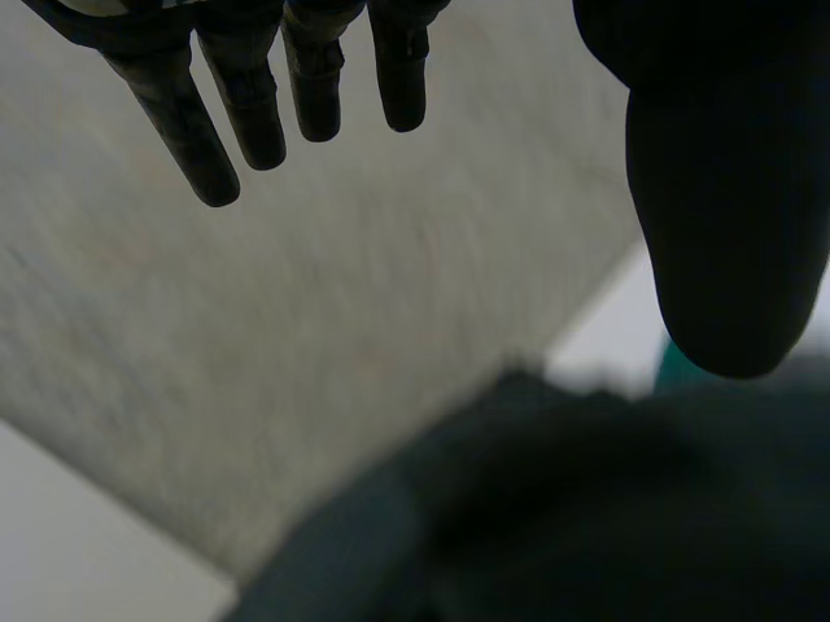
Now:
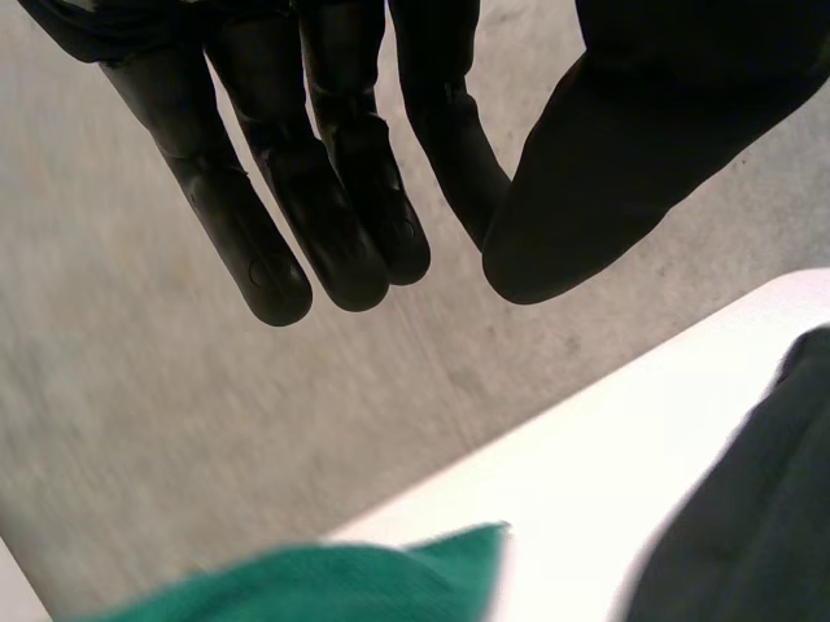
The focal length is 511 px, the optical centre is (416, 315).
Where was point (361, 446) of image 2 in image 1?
[504, 292]
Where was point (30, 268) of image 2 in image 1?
[37, 215]
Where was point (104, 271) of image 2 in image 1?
[124, 187]
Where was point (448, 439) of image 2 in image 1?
[599, 251]
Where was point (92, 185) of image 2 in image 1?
[60, 82]
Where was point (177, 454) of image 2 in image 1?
[301, 374]
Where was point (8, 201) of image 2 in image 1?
out of view
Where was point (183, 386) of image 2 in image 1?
[276, 294]
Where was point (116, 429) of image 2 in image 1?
[221, 370]
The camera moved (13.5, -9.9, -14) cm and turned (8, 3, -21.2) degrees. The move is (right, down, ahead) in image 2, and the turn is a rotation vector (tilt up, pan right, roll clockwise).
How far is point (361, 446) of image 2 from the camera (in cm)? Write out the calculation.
Same point in image 1: (504, 292)
Lens distortion: small
With the camera's turn undone = (504, 292) rotated by (-8, -3, 21.2) degrees = (467, 390)
Shift in x = 467 − 361 = 106 px
Pixels from centre = 467 − 416 = 51 px
Depth = (focal length × move right − pixels from centre × move ahead) / shift = (511 × 13.5 − 51 × (-14)) / 106 = (6898.5 − (-714)) / 106 = 7612.5 / 106 = 71.8 cm
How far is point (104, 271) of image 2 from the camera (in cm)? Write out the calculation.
Same point in image 1: (124, 187)
Lens distortion: small
With the camera's turn undone = (124, 187) rotated by (-8, -3, 21.2) degrees = (154, 157)
Shift in y = 157 − 271 = -114 px
Pixels from centre = 157 − 315 = -158 px
Depth = (focal length × move down − pixels from centre × move ahead) / shift = (511 × (-9.9) − (-158) × (-14)) / (-114) = (-5058.9 − 2212) / (-114) = -7270.9 / (-114) = 63.8 cm
